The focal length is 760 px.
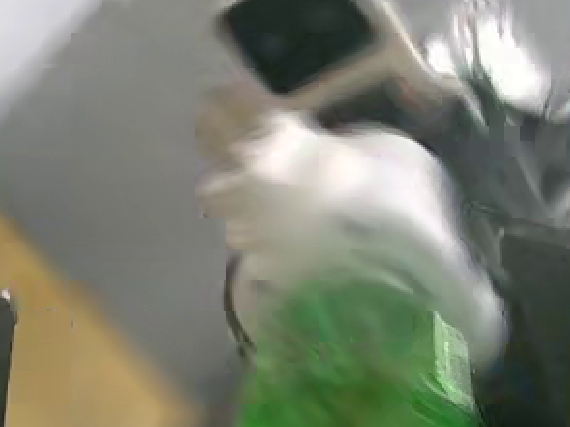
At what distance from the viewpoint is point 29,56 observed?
2.261 feet

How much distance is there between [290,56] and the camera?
24.3 cm

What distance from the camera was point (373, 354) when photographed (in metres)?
0.135

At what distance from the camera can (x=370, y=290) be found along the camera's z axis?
0.461 feet

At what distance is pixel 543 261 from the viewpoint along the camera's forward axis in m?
0.097

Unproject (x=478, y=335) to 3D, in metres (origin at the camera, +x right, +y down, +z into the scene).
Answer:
(0.036, 0.023, 0.147)

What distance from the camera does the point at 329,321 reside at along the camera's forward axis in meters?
0.139

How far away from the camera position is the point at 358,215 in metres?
0.147

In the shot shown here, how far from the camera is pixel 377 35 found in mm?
235

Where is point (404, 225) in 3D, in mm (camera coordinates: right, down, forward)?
(22, 2, 147)

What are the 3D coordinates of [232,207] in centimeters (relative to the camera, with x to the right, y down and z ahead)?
(-1.1, -0.1, 15.8)

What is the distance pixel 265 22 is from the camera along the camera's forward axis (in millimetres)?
235
